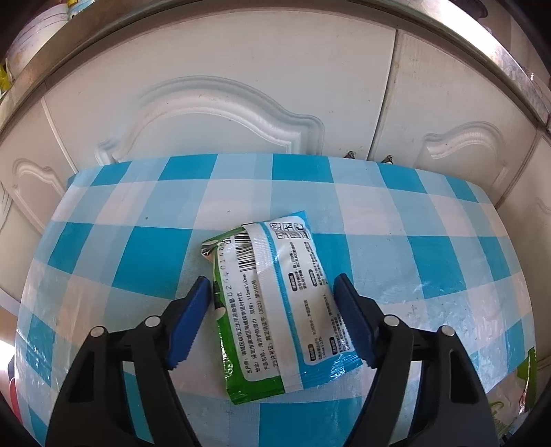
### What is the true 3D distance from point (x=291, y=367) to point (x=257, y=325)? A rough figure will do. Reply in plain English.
Straight line: 3 centimetres.

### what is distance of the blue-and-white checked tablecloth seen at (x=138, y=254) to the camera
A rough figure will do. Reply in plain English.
Approximately 13 centimetres.

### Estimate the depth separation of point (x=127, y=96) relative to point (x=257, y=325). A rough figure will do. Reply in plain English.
Estimated 5 centimetres.

